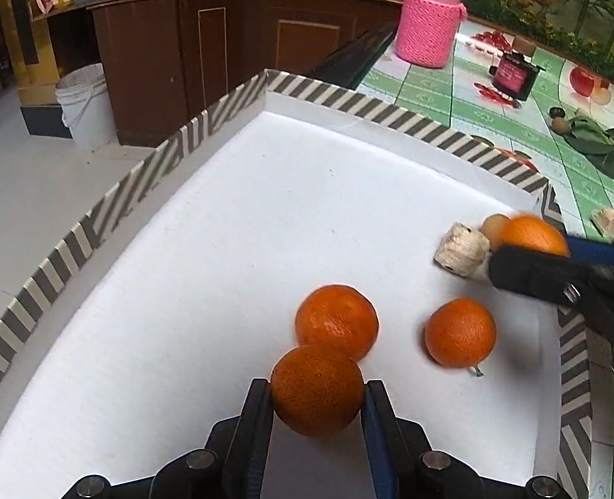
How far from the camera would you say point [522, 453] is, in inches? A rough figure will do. 5 in.
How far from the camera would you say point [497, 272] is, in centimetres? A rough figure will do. 13 cm.
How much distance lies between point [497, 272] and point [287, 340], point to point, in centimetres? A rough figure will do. 9 cm.
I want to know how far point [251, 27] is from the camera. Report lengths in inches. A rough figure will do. 48 in.
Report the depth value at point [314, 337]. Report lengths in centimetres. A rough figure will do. 13 cm.
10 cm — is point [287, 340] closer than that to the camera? No.
